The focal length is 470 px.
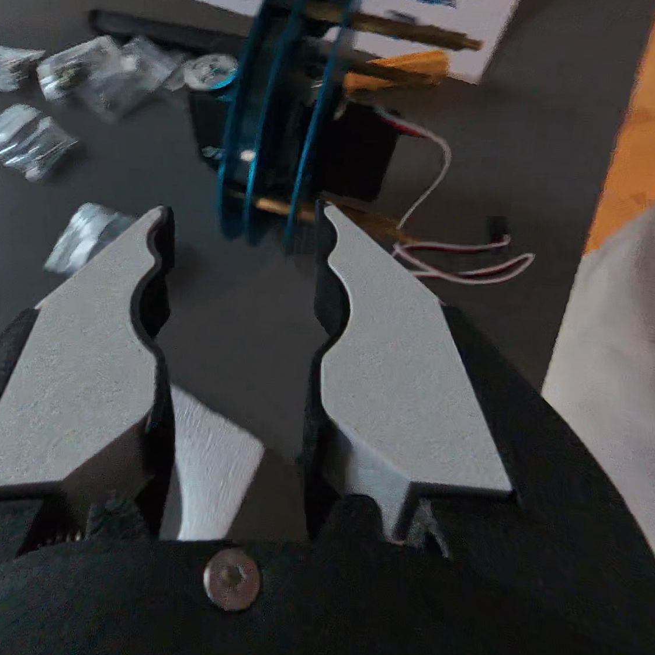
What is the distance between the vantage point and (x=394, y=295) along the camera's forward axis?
0.327 ft

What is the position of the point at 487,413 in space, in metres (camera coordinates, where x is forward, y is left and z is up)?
(0.081, -0.023, -0.012)

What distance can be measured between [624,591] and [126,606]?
2.15 inches

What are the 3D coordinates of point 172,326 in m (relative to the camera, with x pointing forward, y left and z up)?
(0.224, 0.077, 0.002)

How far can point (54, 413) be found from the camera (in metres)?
0.070

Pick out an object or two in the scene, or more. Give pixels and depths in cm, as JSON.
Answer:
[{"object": "assembly", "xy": [269, 115], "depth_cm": 15.1}, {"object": "foam", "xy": [208, 473], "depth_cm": 20.1}]

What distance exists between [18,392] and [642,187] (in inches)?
82.11

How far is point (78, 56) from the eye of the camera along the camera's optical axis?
10.78 inches

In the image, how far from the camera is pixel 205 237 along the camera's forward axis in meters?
0.242

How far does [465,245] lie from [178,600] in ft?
0.768

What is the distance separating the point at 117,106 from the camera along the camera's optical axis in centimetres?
26.8

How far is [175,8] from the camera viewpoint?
12.12 inches

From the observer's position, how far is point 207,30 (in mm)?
282

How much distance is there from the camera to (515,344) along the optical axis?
240 mm
